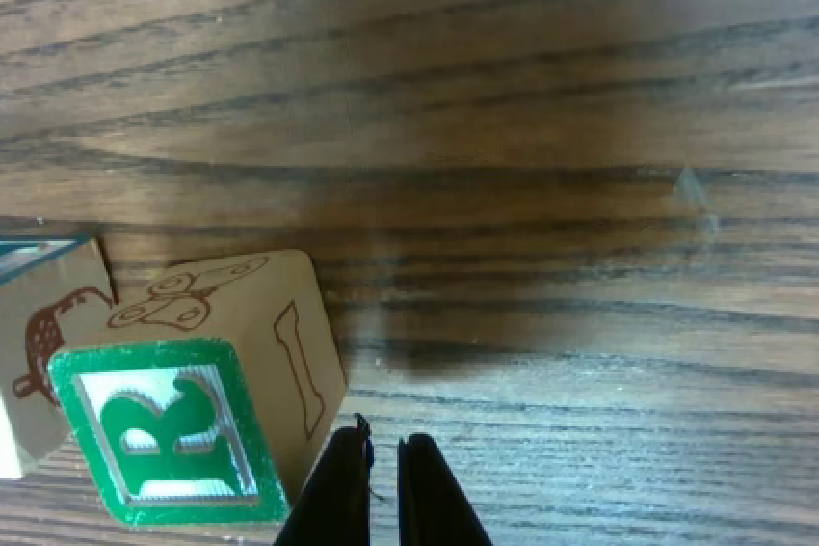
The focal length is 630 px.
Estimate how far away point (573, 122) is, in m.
0.091
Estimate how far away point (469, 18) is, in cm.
8.9
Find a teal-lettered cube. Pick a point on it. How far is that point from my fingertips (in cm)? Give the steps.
Where the fingertips would meet: pixel (399, 464), depth ≈ 9.5 cm
Teal-lettered cube: pixel (199, 390), depth ≈ 8.1 cm
Ahead = object depth − fingertip depth = 8.1 − 9.5 = -1.4 cm
Right of the fingertips ≈ -2.6 cm
Down from the fingertips ≈ -1.5 cm
Straight-line distance = √(ahead² + right² + down²) = √((-1.4)² + (-2.6)² + (-1.5)²) = 3.3 cm
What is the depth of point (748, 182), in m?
0.089
